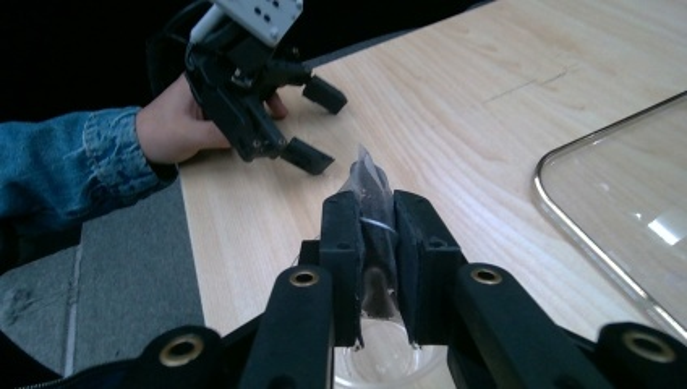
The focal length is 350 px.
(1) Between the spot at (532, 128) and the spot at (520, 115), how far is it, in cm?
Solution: About 1.8cm, straight-line.
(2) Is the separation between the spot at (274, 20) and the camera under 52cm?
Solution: yes
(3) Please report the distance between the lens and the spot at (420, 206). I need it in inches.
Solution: It's about 3.7in away.
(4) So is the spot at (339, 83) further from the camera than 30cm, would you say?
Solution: yes
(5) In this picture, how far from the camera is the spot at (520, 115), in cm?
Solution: 31.4cm or so.
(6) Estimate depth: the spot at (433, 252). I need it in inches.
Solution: That's 2.9in.
